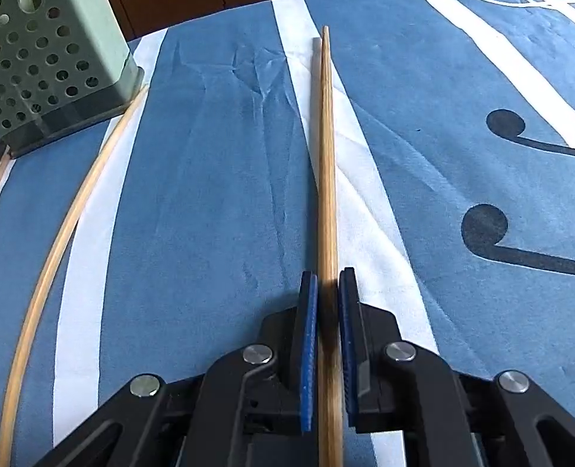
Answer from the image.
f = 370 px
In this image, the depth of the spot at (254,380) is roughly 3.1 inches.
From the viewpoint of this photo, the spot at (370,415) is 2.7 inches away.
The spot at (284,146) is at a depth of 7.1 inches.
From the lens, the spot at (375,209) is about 5.9 inches away.
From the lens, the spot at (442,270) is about 5.0 inches away.
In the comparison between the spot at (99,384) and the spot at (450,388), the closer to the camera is the spot at (450,388).
